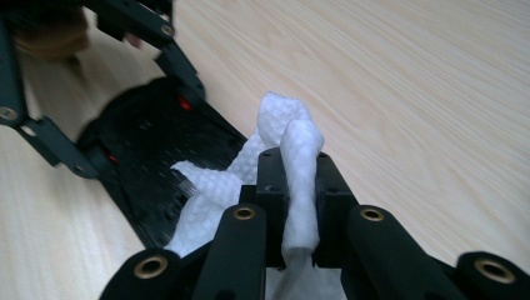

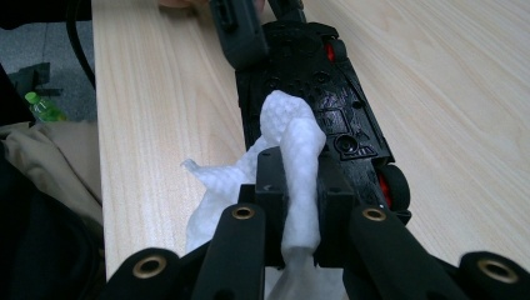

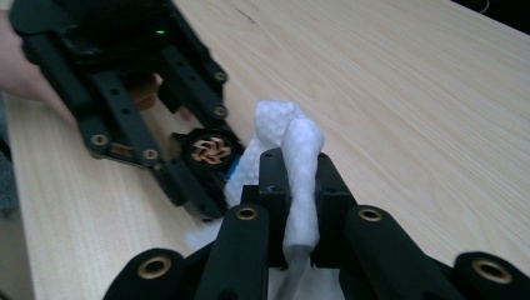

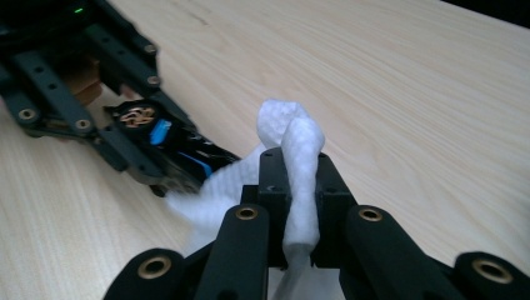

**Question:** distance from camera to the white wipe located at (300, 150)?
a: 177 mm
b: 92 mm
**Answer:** b

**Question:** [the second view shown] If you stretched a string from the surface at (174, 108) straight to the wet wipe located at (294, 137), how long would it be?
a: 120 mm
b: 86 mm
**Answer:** a

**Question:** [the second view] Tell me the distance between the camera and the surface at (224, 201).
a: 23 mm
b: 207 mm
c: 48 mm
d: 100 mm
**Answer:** d

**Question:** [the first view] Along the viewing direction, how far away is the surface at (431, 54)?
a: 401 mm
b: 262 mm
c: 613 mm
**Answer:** b

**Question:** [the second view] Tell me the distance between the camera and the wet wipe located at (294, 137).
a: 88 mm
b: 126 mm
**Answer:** a

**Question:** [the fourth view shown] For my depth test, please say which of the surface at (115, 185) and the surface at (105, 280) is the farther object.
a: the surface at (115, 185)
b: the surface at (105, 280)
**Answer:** a

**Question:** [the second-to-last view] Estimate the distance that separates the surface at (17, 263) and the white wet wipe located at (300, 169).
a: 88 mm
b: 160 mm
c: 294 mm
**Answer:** c

